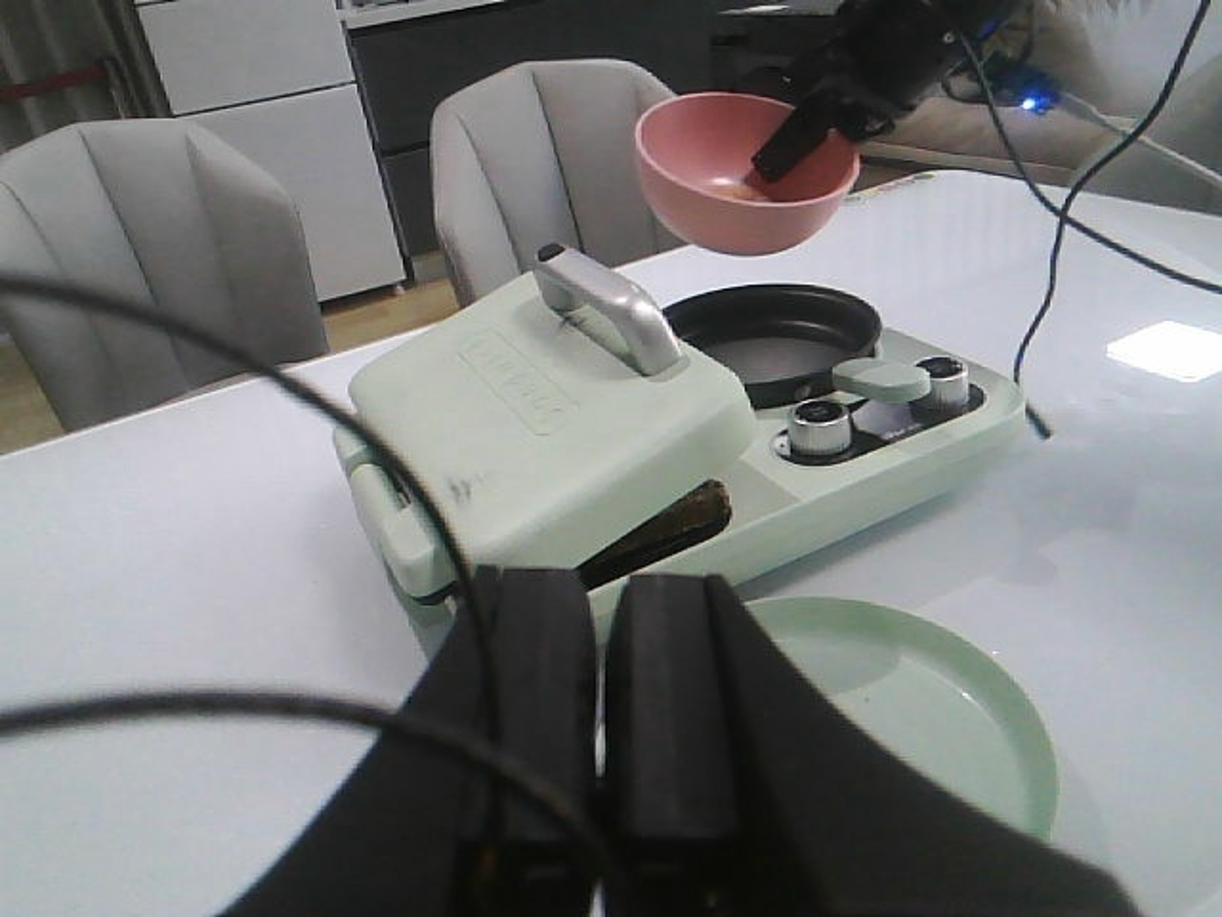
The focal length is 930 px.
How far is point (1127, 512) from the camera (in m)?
0.529
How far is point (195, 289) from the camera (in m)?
1.650
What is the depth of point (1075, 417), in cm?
62.4
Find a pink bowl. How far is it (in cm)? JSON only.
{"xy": [697, 142], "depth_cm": 61.1}
